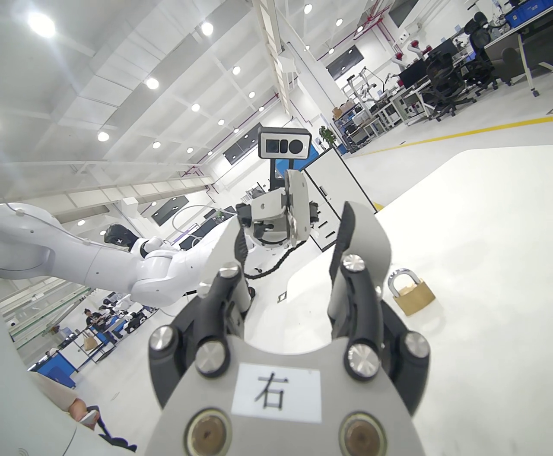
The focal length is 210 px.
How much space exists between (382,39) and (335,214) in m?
6.70

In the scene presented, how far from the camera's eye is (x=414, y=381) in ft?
0.20

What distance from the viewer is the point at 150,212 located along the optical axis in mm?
6185

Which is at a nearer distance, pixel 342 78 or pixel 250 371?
pixel 250 371

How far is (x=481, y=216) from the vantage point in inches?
11.93

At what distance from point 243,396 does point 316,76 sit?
6.57 m

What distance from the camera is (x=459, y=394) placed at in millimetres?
160

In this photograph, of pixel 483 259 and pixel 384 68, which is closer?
pixel 483 259

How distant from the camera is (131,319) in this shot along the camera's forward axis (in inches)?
200.10

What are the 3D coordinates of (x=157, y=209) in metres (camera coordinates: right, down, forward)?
(-3.858, -0.227, 6.299)

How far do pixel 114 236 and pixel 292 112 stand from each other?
6.20m

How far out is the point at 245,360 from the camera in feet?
0.20

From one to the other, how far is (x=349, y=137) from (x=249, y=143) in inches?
122.58

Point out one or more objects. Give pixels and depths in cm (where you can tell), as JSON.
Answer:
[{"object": "brass lock", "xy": [410, 293], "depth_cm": 25.5}, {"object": "small silvery key", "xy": [293, 229]}]

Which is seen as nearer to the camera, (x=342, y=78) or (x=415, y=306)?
(x=415, y=306)

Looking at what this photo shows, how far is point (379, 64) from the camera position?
5.79 metres

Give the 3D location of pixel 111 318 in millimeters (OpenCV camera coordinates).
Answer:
(-4368, 2618, 4888)

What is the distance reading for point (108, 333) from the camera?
4.86 meters
